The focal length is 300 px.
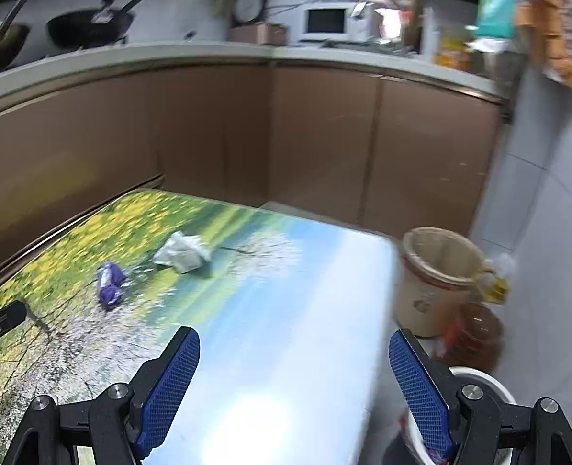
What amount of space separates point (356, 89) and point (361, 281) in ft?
2.84

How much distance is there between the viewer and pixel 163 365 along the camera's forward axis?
0.08 metres

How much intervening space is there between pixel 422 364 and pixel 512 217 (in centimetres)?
94.9

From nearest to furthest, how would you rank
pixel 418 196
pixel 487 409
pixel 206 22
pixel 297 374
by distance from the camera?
pixel 487 409 → pixel 297 374 → pixel 418 196 → pixel 206 22

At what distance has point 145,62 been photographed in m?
0.61

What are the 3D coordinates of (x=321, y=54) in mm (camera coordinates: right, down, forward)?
(129, -684, 978)

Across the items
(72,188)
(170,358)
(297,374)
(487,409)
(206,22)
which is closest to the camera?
(487,409)

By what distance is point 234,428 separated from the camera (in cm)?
21.6

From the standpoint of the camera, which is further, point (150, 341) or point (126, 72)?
point (126, 72)

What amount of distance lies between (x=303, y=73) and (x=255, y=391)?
1129mm

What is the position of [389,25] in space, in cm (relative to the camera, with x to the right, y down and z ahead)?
(55.5, -115.9, 126.3)

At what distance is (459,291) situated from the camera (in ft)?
2.26

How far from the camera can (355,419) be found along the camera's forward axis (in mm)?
226

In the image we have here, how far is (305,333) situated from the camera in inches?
12.42

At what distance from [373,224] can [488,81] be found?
757mm

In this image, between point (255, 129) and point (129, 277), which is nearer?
point (129, 277)

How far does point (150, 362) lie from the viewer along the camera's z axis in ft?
0.26

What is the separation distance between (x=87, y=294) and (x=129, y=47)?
584mm

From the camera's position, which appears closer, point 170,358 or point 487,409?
point 487,409

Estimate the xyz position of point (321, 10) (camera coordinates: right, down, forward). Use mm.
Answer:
(186, -1267, 1320)

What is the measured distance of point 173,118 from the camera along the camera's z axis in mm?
773

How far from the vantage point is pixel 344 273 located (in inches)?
15.95

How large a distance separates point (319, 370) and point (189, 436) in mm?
144
